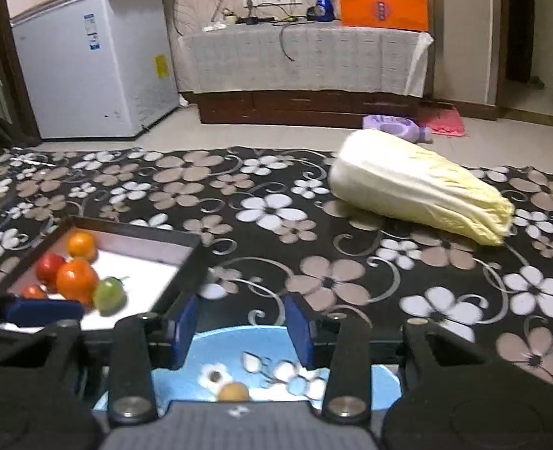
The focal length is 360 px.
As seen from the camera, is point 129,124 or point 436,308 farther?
point 129,124

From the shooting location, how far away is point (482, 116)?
71.91 inches

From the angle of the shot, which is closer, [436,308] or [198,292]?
[436,308]

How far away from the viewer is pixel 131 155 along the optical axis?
585 millimetres

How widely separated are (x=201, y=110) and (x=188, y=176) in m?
1.550

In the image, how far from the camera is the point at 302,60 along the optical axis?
5.223 ft

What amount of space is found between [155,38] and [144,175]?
1749mm

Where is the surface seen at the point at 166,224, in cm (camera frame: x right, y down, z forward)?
(-12.6, 0.0, 41.3)

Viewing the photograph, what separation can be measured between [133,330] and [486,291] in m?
0.311

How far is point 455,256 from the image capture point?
0.333 meters

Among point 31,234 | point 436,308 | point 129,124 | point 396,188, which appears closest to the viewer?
point 436,308

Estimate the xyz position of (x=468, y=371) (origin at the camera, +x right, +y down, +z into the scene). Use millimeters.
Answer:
(40, 30, 63)

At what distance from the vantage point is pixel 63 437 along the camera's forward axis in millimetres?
41

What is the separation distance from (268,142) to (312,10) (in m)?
0.779

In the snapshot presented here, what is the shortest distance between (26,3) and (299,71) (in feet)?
5.954

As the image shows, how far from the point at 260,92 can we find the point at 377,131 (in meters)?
1.500

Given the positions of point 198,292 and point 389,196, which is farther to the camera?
point 389,196

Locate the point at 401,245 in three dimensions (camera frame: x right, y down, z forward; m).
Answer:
(0.126, 0.021, 0.355)

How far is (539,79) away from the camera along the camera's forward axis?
2.474m

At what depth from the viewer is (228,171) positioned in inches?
19.97

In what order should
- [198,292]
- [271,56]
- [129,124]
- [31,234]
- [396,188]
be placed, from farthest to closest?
1. [129,124]
2. [271,56]
3. [31,234]
4. [396,188]
5. [198,292]

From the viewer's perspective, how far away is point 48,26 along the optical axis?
1515mm

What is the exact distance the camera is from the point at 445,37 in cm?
165.1
